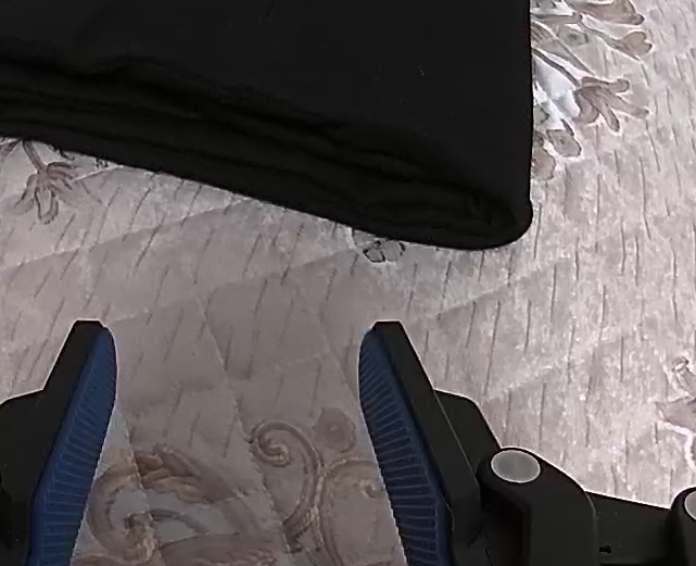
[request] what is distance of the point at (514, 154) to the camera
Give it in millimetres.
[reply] 195 millimetres
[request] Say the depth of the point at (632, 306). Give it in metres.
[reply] 0.20 metres
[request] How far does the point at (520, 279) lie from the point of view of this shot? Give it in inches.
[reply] 8 inches
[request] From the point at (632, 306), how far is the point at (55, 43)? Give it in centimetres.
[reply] 21 centimetres
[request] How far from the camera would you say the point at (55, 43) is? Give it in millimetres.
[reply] 208 millimetres
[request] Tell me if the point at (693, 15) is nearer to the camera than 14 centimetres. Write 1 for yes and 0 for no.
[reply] 0
